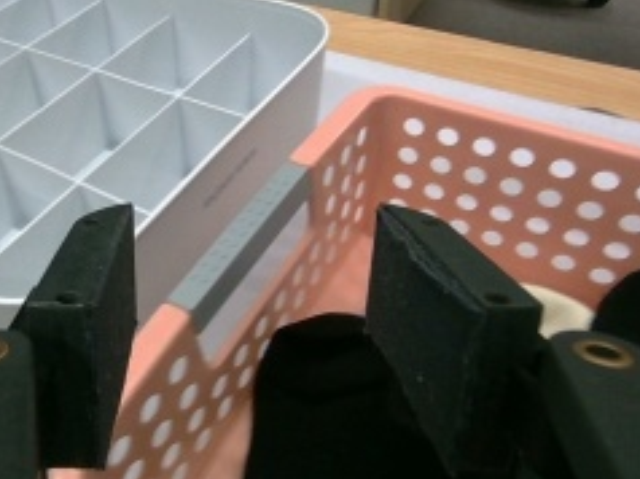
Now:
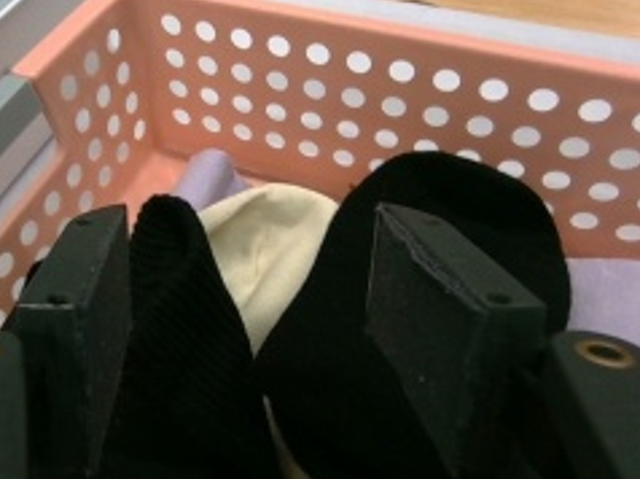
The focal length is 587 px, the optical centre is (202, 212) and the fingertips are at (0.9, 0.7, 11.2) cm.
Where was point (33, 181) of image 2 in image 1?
[288, 256]
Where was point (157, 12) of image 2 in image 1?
[403, 115]
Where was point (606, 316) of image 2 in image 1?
out of view
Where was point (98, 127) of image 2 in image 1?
[336, 211]
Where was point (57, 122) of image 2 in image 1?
[315, 205]
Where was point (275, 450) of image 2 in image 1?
out of view
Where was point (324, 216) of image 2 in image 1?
[575, 318]
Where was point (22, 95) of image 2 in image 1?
[302, 181]
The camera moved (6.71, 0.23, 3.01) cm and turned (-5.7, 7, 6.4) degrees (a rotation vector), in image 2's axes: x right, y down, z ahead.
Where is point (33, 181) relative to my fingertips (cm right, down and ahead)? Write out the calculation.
Same point in image 1: (288, 256)
Lens distortion: small
Without the rotation = (288, 256) rotated by (5.7, -7, -6.4) degrees = (217, 192)
Disparity in x = 217 - 33 = 184 px
Pixels from centre = 217 - 202 = 15 px
Depth = (focal length × move right - pixels from centre × move ahead) / disparity = (587 × 6.71 - 15 × 3.01) / 184 = (3938.77 - 45.15) / 184 = 3893.62 / 184 = 21.2 cm
Right of the camera = (x - centre x) × depth / focal length = (33 - 202) × 21.2 / 587 = -6.1 cm
Down from the camera = (y - centre y) × depth / focal length = (181 - 212) × 21.2 / 587 = -1.1 cm
Offset = (right, down, depth) - fingertips = (-6.1, -1.1, 21.2) - (0.9, 0.7, 11.2) = (-7.0, -1.8, 10.0) cm
Between the fingers? no
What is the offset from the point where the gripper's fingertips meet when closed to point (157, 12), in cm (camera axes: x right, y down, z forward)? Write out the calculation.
Same point in image 1: (403, 115)
Lens distortion: small
Without the rotation = (403, 115) rotated by (5.7, -7, -6.4) degrees = (314, 40)
Disparity in x = 314 - 157 = 157 px
Pixels from centre = 314 - 202 = 112 px
Depth = (focal length × move right - pixels from centre × move ahead) / disparity = (587 × 6.71 - 112 × 3.01) / 157 = (3938.77 - 337.12) / 157 = 3601.65 / 157 = 22.9 cm
Right of the camera = (x - centre x) × depth / focal length = (157 - 202) × 22.9 / 587 = -1.8 cm
Down from the camera = (y - centre y) × depth / focal length = (12 - 212) × 22.9 / 587 = -7.8 cm
Offset = (right, down, depth) - fingertips = (-1.8, -7.8, 22.9) - (0.9, 0.7, 11.2) = (-2.7, -8.5, 11.7) cm
Between the fingers? no
